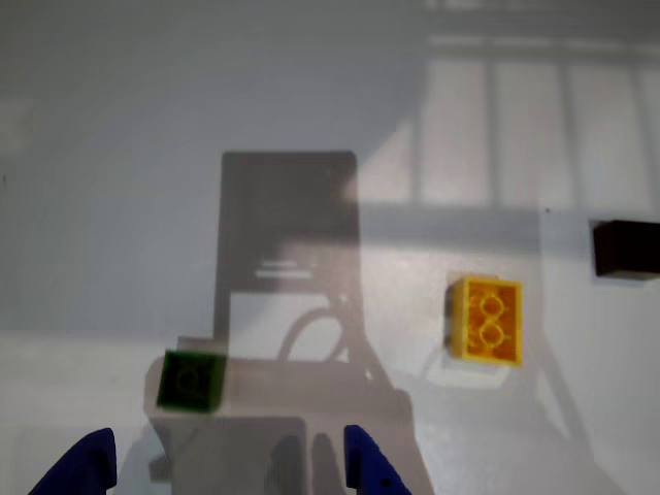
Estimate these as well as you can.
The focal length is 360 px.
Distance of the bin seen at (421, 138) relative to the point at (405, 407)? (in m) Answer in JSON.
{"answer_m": null}
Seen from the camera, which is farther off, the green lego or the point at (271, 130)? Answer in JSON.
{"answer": "point at (271, 130)"}
